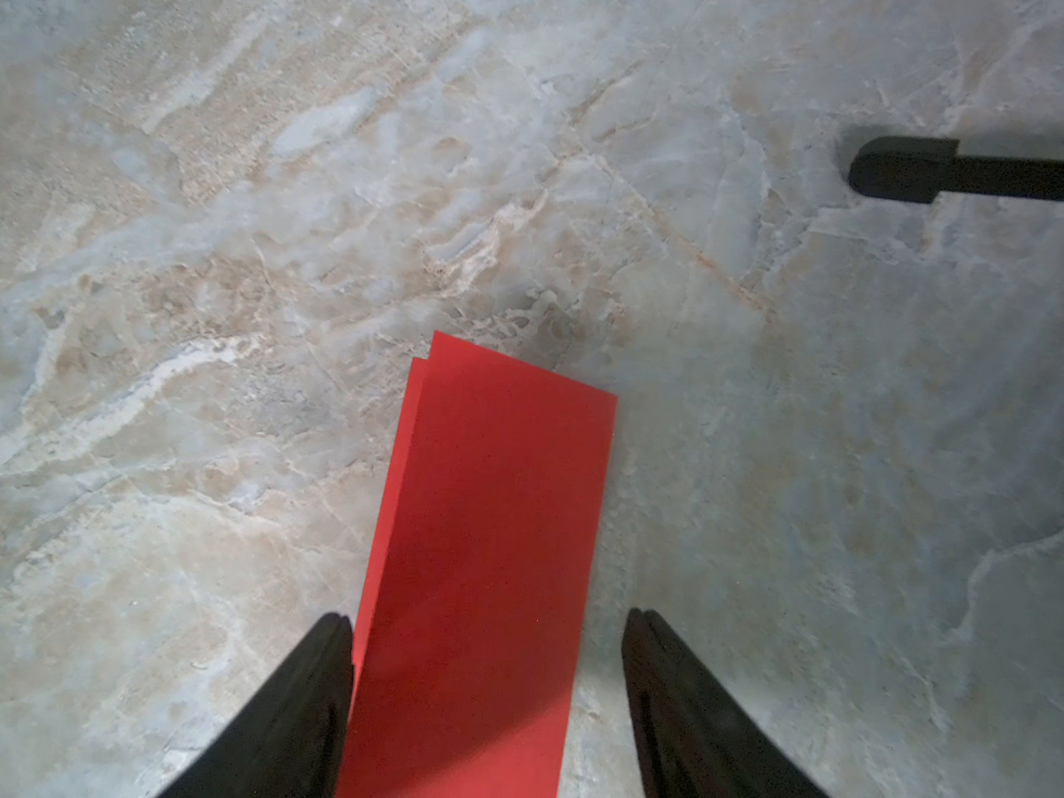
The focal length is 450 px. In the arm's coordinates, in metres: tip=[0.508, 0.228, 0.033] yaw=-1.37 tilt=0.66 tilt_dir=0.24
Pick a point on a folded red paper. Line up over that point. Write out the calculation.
Folded red paper: pixel (482, 554)
Spot straight below the gripper: (487, 612)
Error right in the image ≈ -0.001 m
Error up in the image ≈ 0.016 m
Image right, in the arm's axes = (cos(yaw), sin(yaw)) = (cos(-1.37), sin(-1.37)) = (0.199, -0.980)
Image up, in the arm's axes = (-sin(yaw), cos(yaw)) = (0.980, 0.199)
Move = error right × image right + error up × image up = -0.001 × (0.199, -0.980) + 0.016 × (0.980, 0.199) = (0.015, 0.004) m
Goal = tip + move = (0.508, 0.228) + (0.015, 0.004) = (0.523, 0.232) m
Length of the move = √(0.015² + 0.004²) = 0.016 m
Lined up already (within 0.02 m)? 0.016 < 0.02, so yes
